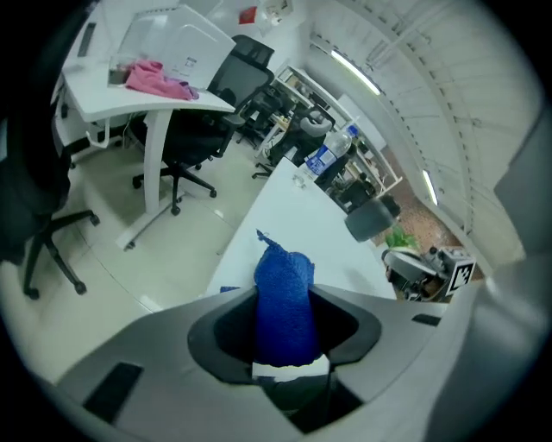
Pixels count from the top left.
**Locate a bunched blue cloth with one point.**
284,302

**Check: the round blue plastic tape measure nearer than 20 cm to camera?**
No round blue plastic tape measure visible.

